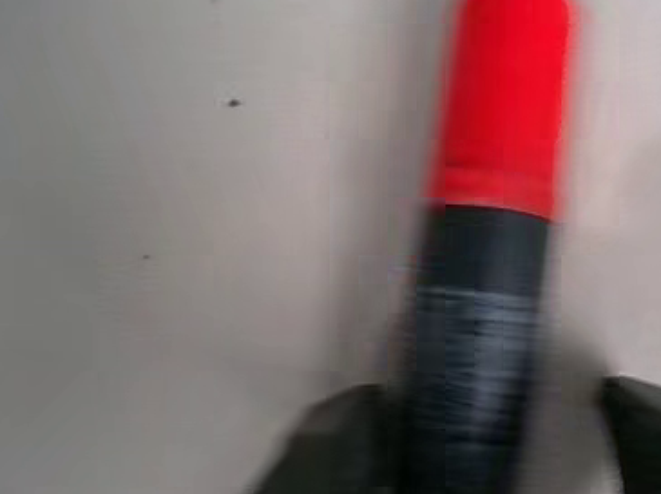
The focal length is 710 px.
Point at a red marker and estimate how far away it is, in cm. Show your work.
Location: (464, 395)
Opposite edges: (408, 362), (530, 379)
Apparent size = sqrt((530 - 408)^2 + (379 - 362)^2) = 123 px
Physical size ≈ 1.5 cm
Distance from the camera = focal length * physical size / apparent size = 710 * 1.5 / 123 = 8.7 cm
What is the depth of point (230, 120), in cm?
10.4
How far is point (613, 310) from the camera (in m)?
0.10
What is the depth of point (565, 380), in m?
0.10
